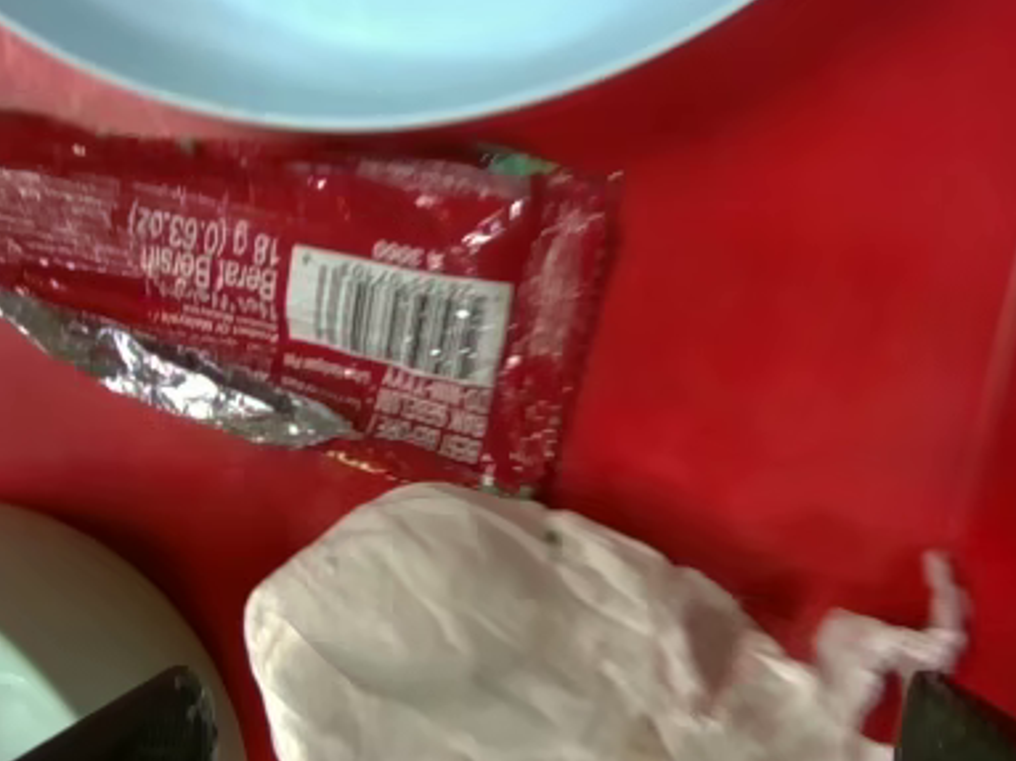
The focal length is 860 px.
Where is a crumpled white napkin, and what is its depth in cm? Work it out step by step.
Location: (513, 664)
Edges: (258, 680), (882, 680)
Size in pixels = 882 - 258 = 624 px
Real size ≈ 8.4 cm
Depth = focal length · real size / size in pixels = 860 · 8.4 / 624 = 11.6 cm
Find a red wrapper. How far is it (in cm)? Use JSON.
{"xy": [194, 269], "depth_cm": 12.6}
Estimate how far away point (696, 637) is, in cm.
11.3
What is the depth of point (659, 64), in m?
0.13
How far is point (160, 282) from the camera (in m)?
0.13
